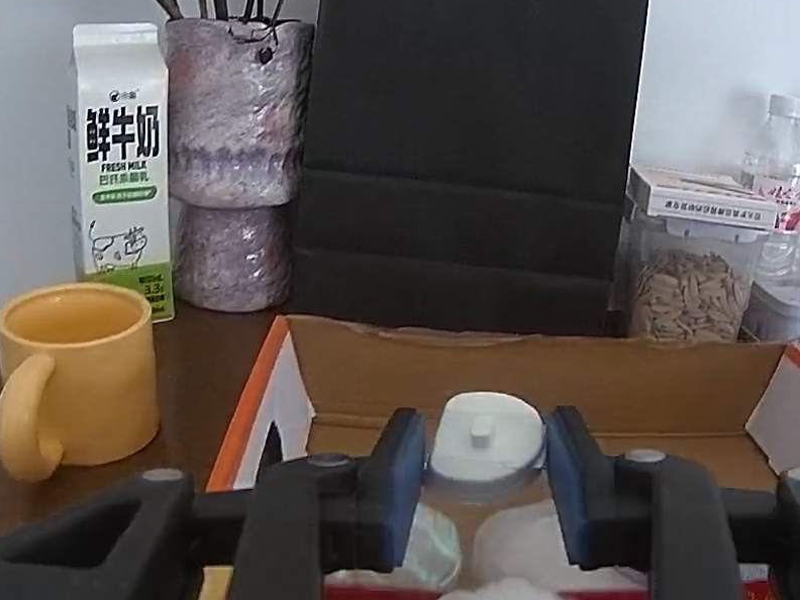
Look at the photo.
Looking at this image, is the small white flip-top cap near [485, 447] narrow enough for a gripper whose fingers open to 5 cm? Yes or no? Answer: yes
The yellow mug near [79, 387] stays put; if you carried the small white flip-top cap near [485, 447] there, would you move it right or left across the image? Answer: left
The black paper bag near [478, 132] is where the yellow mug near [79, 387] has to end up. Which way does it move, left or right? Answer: right
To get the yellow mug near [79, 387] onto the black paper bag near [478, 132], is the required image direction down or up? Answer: up
